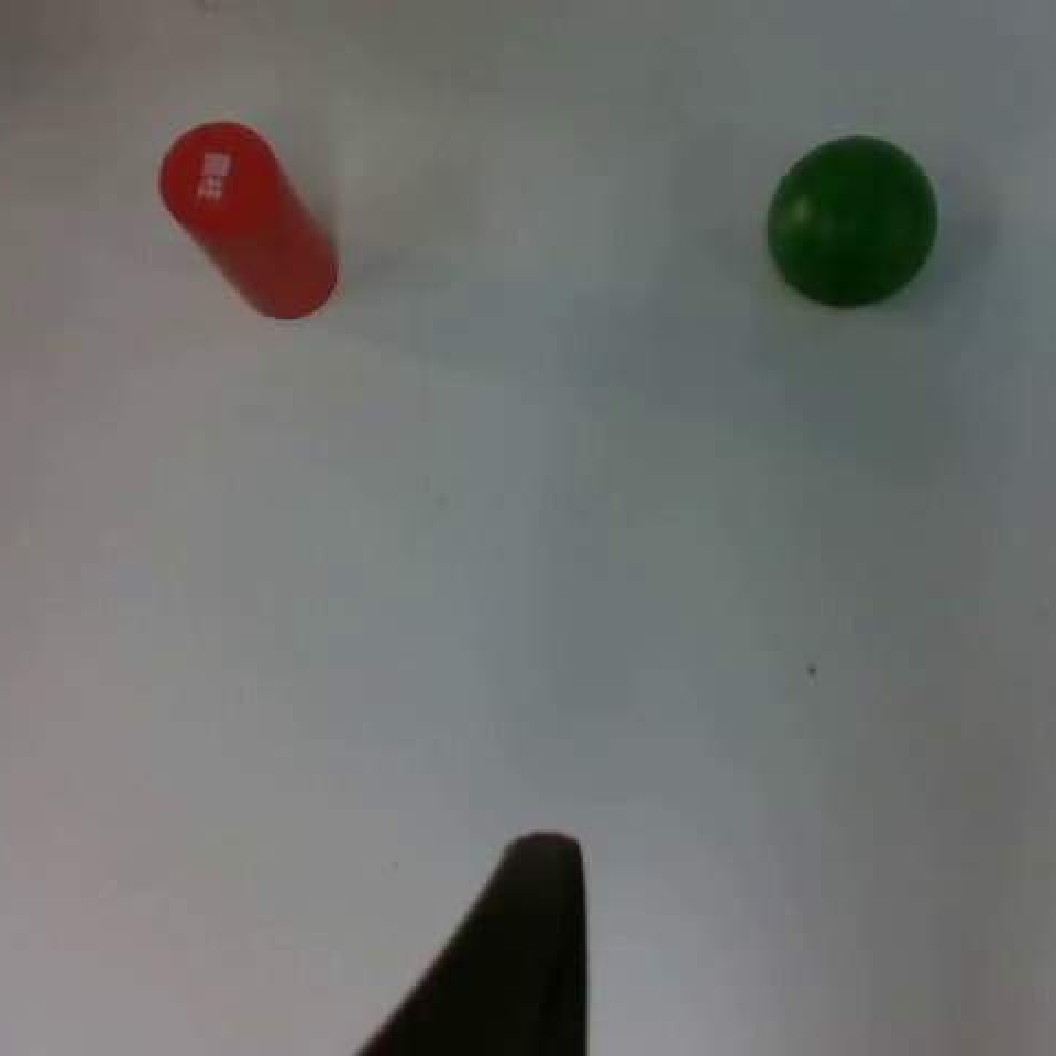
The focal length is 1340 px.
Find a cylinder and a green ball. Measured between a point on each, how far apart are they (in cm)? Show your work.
Cylinder: at (249, 218), depth ≈ 32.9 cm
Green ball: at (850, 218), depth ≈ 34.6 cm
Offset across the image ≈ 14.9 cm
Depth offset = 34.6 - 32.9 = 1.7 cm
Total distance = sqrt(offset across the image^2 + depth offset^2) = sqrt(14.9^2 + 1.7^2) = 15.0 cm
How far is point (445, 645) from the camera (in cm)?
36.6
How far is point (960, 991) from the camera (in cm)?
34.4
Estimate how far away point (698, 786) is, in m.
0.356
